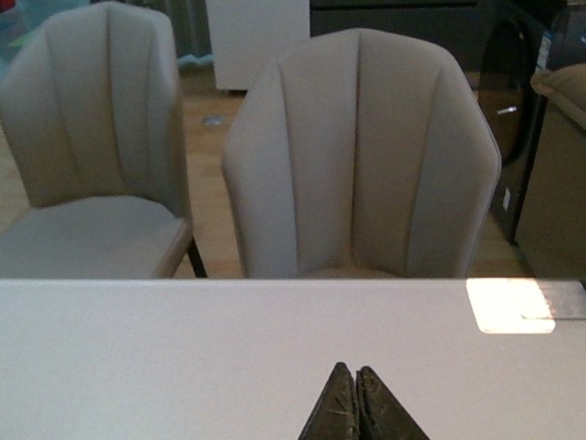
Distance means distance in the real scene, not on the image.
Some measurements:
Euclidean the spot at (275, 214)–the spot at (373, 210): 7.9 inches
the spot at (373, 210) distance to camera: 42.5 inches
straight-line distance the spot at (167, 407) to the spot at (21, 71): 40.9 inches
lens-to-spot at (275, 214) distance: 40.5 inches
